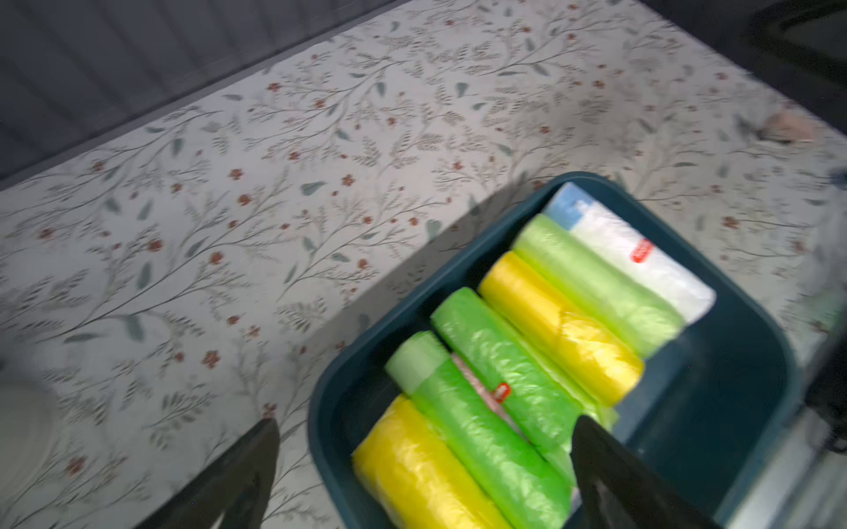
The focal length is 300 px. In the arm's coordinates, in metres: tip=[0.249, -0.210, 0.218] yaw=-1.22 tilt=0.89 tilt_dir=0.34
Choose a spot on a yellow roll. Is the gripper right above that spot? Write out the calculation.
Yellow roll: pixel (412, 471)
Where the gripper would land: (420, 417)
Gap right in the image ≈ -0.005 m
Gap up in the image ≈ -0.029 m
Image right, in the arm's axes = (cos(yaw), sin(yaw)) = (cos(-1.22), sin(-1.22)) = (0.344, -0.939)
Image up, in the arm's axes = (-sin(yaw), cos(yaw)) = (0.939, 0.344)
Move = gap right × image right + gap up × image up = -0.005 × (0.344, -0.939) + (-0.029) × (0.939, 0.344) = (-0.029, -0.005) m
Target = tip + move = (0.249, -0.210) + (-0.029, -0.005) = (0.220, -0.215) m
Length of the move = √((-0.029)² + (-0.005)²) = 0.029 m
Lined up (within 0.02 m)? 0.029 ≥ 0.02, so no
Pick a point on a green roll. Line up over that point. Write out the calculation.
Green roll: pixel (481, 434)
Where the gripper would land: (420, 417)
Gap right in the image ≈ 0.041 m
Gap up in the image ≈ -0.010 m
Image right, in the arm's axes = (cos(yaw), sin(yaw)) = (cos(-1.22), sin(-1.22)) = (0.344, -0.939)
Image up, in the arm's axes = (-sin(yaw), cos(yaw)) = (0.939, 0.344)
Move = gap right × image right + gap up × image up = 0.041 × (0.344, -0.939) + (-0.010) × (0.939, 0.344) = (0.005, -0.042) m
Target = tip + move = (0.249, -0.210) + (0.005, -0.042) = (0.254, -0.252) m
Length of the move = √(0.005² + (-0.042)²) = 0.042 m
Lined up to begin with (within 0.02 m)? 0.042 ≥ 0.02, so no
